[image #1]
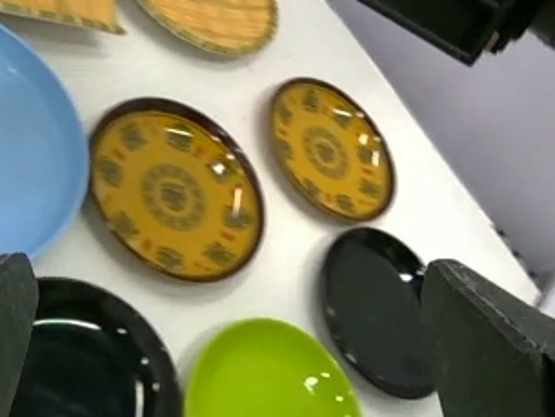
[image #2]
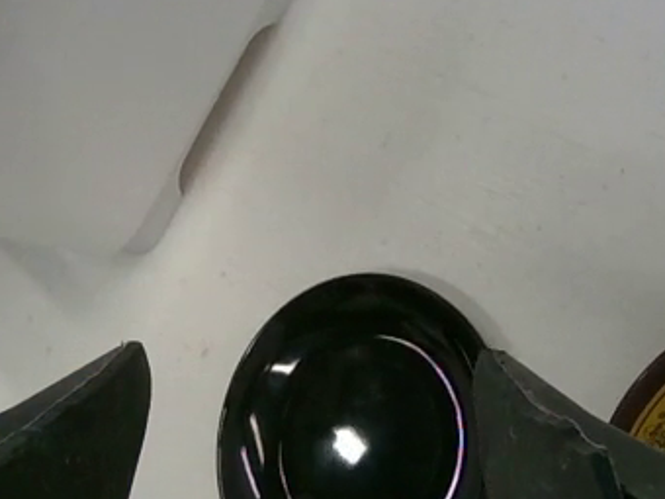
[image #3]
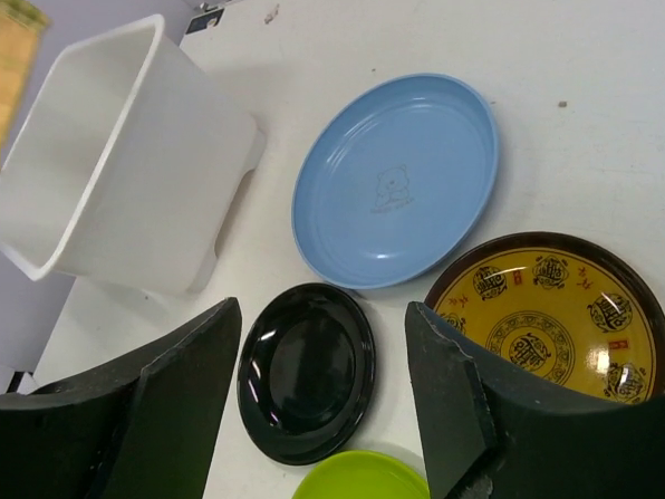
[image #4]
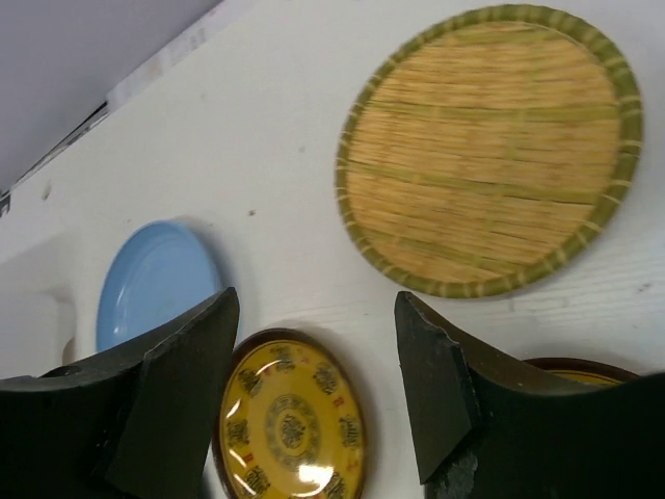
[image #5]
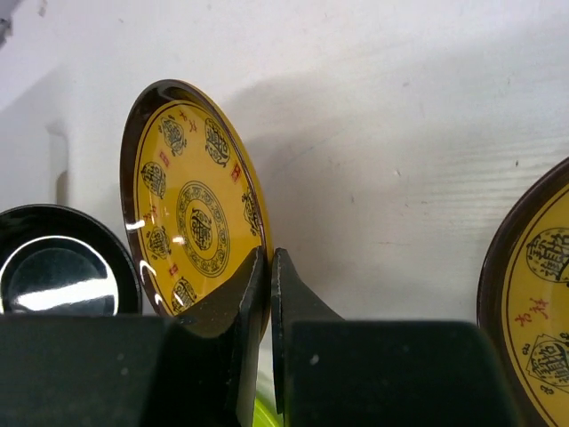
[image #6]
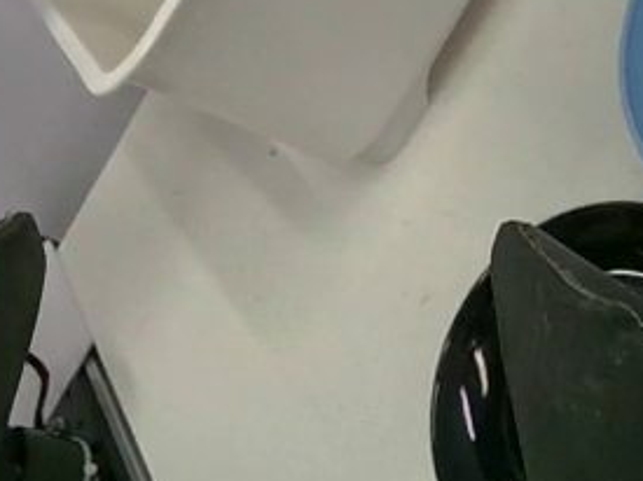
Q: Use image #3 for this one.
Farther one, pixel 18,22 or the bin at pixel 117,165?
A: bin at pixel 117,165
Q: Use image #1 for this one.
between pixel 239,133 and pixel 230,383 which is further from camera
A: pixel 239,133
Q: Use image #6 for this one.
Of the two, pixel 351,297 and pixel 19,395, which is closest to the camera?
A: pixel 351,297
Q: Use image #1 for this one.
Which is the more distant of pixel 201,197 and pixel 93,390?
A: pixel 201,197
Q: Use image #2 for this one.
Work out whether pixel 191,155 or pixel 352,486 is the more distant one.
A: pixel 191,155
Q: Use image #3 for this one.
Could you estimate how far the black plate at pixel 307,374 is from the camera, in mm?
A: 373
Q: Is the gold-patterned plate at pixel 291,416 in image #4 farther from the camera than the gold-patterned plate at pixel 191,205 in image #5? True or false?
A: true
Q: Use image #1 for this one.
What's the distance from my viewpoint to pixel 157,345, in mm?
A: 449
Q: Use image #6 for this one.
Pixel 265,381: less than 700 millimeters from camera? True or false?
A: true
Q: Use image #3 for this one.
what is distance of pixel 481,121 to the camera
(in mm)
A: 342
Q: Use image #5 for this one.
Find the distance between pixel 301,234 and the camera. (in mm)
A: 221
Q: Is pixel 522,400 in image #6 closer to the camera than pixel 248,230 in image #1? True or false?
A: true
